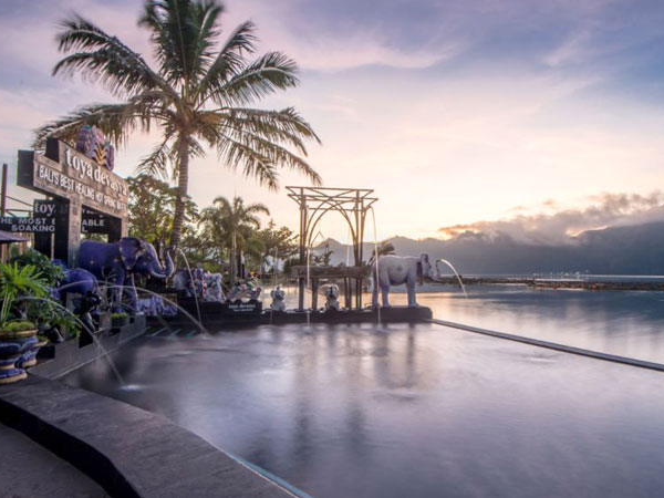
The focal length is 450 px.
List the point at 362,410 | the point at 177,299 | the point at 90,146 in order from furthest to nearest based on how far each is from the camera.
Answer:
the point at 177,299 → the point at 90,146 → the point at 362,410

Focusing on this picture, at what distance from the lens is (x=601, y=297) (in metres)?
57.4

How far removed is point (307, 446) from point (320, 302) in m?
26.7

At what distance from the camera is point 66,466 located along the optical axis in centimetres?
354

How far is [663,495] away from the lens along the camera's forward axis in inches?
124

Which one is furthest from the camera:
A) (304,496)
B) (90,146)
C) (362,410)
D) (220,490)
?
(90,146)

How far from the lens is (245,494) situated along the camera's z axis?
2.55 m

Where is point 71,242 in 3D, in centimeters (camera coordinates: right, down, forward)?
(-556, -13, 997)

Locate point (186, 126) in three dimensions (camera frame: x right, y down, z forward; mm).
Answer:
(-5258, -4441, 16665)

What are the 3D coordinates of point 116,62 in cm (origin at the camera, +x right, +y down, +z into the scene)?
(-714, -621, 1541)

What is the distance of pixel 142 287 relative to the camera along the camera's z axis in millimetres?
16916

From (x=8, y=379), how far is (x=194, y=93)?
13522 mm

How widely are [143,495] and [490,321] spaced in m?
24.3

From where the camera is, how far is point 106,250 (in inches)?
514

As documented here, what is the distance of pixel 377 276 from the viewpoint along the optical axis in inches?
652

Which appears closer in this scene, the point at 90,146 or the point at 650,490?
the point at 650,490

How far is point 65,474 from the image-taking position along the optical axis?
3405 millimetres

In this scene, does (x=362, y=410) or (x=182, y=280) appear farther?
(x=182, y=280)

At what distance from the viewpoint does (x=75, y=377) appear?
683 cm

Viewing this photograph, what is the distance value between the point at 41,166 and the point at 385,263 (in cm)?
1111

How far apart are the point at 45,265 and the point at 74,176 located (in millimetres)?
3224

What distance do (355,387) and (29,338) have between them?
3.98 meters

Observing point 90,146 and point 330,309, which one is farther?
point 330,309
